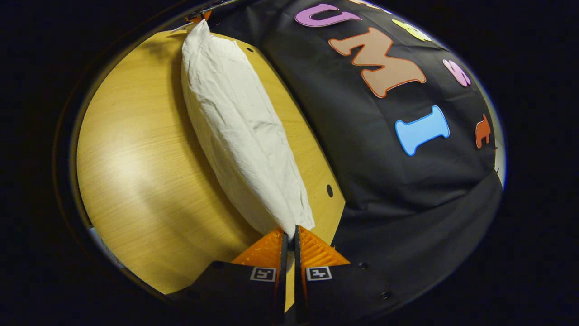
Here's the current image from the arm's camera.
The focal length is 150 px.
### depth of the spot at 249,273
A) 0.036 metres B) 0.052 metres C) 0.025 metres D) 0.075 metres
B) 0.052 metres

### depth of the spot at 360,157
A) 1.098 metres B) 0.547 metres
B) 0.547 metres

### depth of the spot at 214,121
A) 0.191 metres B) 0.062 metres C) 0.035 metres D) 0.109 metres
D) 0.109 metres

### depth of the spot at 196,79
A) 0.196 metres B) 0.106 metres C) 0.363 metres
B) 0.106 metres

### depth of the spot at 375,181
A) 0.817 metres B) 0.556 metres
B) 0.556 metres

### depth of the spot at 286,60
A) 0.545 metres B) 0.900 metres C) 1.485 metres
A) 0.545 metres

